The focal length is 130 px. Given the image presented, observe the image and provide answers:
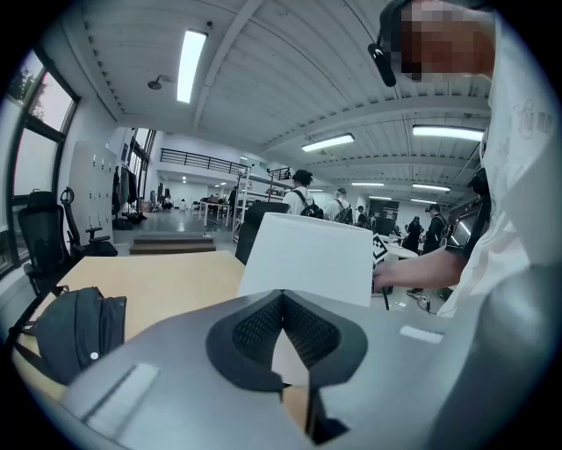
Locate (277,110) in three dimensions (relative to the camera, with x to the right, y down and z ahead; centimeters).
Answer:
(-5.3, -202.5, 193.9)

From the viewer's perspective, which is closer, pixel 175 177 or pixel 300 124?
pixel 300 124

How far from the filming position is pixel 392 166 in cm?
277.4

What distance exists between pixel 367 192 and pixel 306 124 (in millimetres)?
3200

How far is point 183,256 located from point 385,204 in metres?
5.234

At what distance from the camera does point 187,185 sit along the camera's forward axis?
14.090ft

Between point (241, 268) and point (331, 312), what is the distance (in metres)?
0.819

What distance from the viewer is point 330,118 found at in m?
1.872

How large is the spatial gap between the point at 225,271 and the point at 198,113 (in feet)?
9.209

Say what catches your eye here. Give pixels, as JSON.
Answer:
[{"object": "shade", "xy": [307, 259]}]

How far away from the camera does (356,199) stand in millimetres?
4035

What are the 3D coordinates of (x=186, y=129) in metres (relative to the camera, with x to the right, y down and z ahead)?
(-2.233, -2.242, 2.360)

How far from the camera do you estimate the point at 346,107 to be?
1.556m

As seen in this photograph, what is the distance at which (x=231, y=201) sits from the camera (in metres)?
4.154

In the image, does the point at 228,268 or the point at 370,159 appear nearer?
the point at 228,268

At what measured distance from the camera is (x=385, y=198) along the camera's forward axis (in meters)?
3.773

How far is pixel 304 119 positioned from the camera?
210.3cm

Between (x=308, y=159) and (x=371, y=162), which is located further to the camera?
(x=308, y=159)
